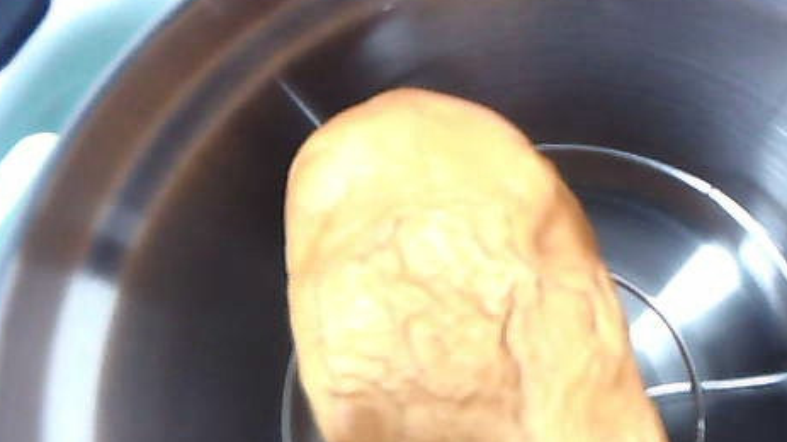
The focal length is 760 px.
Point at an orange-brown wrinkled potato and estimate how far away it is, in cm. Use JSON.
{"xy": [488, 420], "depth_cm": 10.3}
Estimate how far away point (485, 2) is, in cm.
13.2
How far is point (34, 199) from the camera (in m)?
0.11
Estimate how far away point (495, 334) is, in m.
0.10
